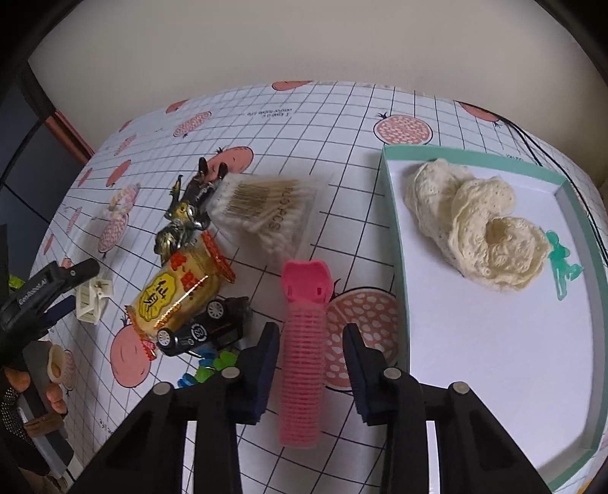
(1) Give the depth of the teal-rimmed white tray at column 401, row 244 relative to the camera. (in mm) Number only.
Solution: 125
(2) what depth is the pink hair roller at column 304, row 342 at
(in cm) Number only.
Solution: 11.7
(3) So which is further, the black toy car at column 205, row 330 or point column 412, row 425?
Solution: black toy car at column 205, row 330
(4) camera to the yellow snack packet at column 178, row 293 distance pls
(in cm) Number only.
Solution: 14.2
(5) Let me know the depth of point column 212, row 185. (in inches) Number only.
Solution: 7.4
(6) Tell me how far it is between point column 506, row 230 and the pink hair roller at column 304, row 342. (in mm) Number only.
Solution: 136
